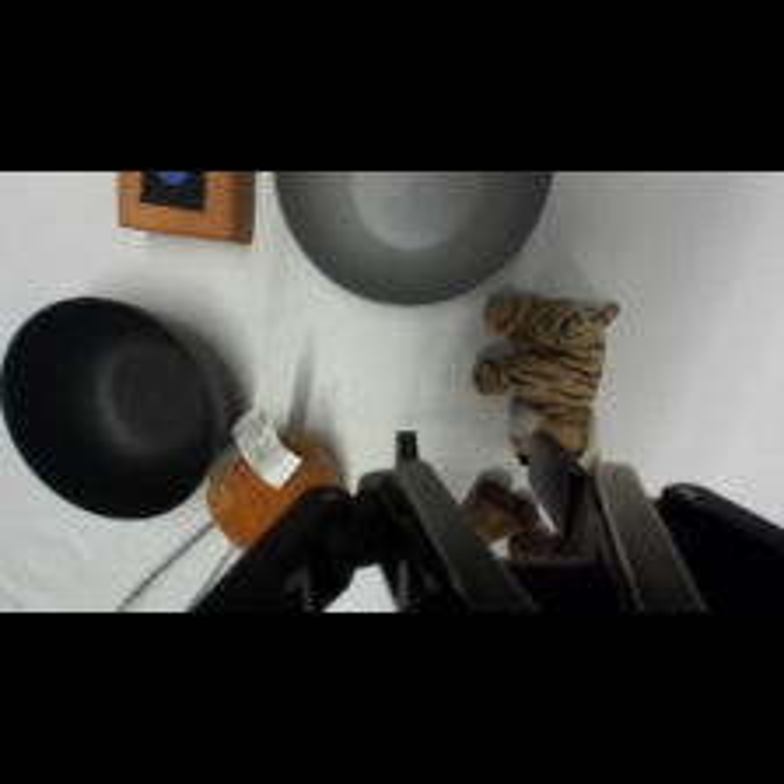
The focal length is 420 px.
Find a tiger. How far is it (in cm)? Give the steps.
Location: (558, 369)
Edges: (494, 357), (599, 382)
Size in the image = sqrt((599 - 494)^2 + (382 - 357)^2) = 108 px
True size ≈ 7.6 cm
Distance from the camera = focal length * true size / size in the image = 420 * 7.6 / 108 = 29.6 cm
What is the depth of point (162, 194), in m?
0.306
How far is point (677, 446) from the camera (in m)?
0.348
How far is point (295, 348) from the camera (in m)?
0.359
